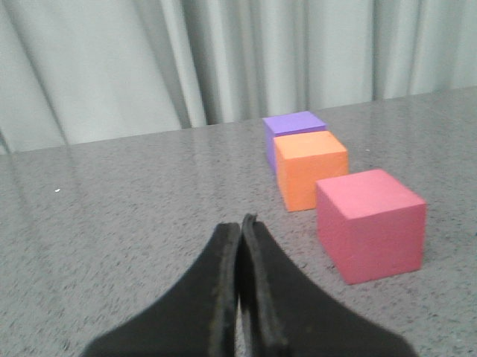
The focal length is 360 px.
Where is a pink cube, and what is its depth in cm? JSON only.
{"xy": [371, 219], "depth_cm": 24.7}
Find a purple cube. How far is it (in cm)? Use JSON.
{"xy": [302, 122], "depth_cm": 43.3}
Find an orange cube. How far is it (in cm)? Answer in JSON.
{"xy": [308, 156], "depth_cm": 34.3}
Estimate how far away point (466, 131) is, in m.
0.500
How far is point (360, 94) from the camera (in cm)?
66.0
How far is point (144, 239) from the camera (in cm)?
35.3
